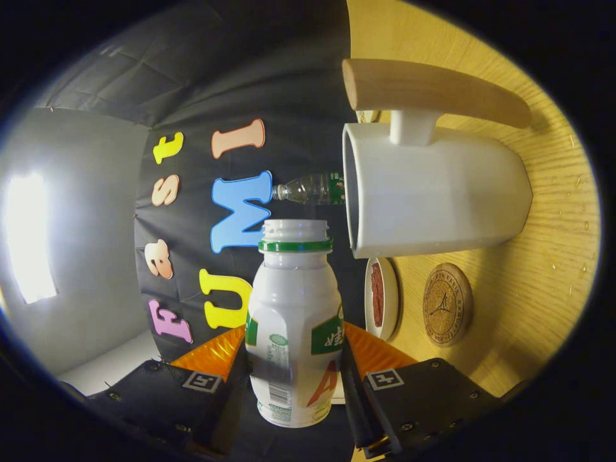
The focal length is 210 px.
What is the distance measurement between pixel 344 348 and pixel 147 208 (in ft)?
4.396

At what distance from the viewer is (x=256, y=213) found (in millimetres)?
811

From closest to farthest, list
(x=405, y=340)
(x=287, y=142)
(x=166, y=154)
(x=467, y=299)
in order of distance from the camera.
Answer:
(x=467, y=299)
(x=405, y=340)
(x=287, y=142)
(x=166, y=154)

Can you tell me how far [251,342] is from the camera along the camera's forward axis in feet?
0.309

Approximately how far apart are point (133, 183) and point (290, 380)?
1672 millimetres

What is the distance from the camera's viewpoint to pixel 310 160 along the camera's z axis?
30.10 inches

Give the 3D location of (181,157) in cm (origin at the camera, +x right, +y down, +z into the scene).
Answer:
(-66.4, -46.0, 91.6)

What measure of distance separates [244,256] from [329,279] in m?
0.771

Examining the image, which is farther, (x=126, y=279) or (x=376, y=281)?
(x=126, y=279)

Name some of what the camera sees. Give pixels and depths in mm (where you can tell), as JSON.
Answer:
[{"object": "small white dish", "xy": [382, 298]}, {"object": "white bottle", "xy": [294, 333], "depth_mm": 87}, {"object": "wooden table", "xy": [548, 269]}, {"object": "white cup", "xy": [439, 192], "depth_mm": 61}, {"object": "wooden handle", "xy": [432, 90]}, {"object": "clear plastic bottle", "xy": [309, 189]}]

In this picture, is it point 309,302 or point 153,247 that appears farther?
point 153,247

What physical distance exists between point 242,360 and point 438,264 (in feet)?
0.505

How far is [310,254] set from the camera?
0.098 m

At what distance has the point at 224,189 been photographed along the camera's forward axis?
0.850m

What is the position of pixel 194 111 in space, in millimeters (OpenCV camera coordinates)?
(-577, -731, 812)

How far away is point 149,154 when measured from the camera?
39.13 inches

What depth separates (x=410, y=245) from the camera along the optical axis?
7.1cm

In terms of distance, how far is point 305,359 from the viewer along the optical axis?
87 mm
